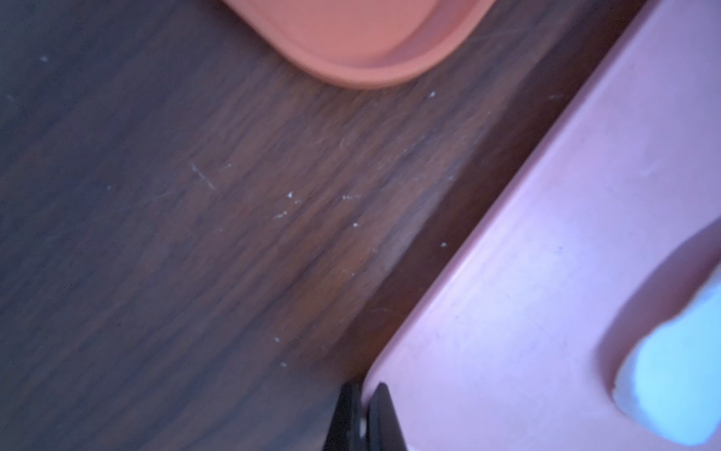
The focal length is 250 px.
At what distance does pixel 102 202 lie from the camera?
0.074 m

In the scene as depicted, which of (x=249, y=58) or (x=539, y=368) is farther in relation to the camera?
(x=539, y=368)

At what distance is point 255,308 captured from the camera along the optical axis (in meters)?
0.085

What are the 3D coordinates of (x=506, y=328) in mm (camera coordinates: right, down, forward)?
(51, 31, 88)

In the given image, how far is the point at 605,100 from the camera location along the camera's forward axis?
0.073 metres

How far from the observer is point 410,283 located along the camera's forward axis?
8.7 centimetres

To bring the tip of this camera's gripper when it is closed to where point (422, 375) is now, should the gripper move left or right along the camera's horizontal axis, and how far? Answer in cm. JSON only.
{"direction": "right", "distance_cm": 2.1}

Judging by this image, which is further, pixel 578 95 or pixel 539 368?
pixel 539 368

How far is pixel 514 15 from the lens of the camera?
71mm

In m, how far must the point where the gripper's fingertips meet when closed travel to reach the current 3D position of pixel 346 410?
0.020

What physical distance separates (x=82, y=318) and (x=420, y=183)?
4.55 inches

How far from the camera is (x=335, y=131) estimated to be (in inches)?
2.95

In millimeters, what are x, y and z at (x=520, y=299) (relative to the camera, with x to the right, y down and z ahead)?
(54, 21, 86)

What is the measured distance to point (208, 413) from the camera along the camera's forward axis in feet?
0.300

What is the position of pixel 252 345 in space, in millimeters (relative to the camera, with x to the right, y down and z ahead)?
(-38, 36, 87)

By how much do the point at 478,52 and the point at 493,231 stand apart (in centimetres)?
4.9

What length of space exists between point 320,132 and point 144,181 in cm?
5.3

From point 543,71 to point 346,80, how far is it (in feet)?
0.188

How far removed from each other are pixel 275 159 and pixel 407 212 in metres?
0.044

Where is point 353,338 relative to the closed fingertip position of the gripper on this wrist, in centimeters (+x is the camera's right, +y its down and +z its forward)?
(-0.3, -1.6, -0.6)

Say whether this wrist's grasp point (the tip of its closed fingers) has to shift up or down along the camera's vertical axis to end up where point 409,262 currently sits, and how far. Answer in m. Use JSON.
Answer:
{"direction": "up", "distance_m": 0.041}

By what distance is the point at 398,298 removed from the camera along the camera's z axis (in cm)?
8.7

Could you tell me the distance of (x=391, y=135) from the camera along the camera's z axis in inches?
3.01

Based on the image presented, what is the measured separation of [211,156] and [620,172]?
12.5cm
